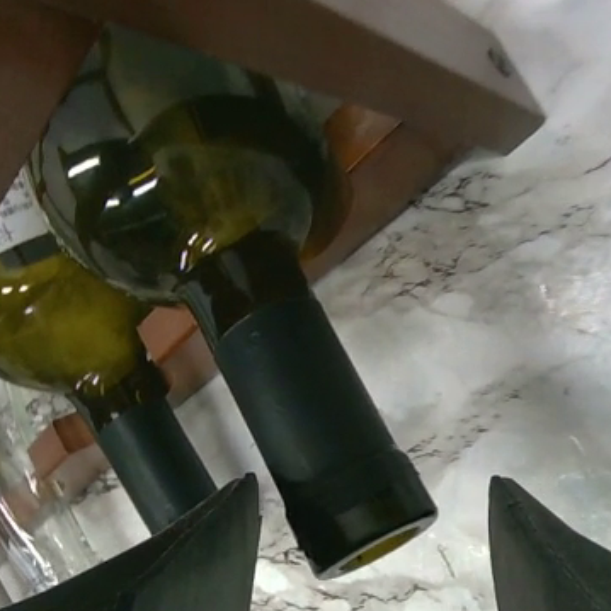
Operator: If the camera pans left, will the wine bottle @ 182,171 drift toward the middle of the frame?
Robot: Yes
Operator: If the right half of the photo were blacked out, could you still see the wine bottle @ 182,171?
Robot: Yes
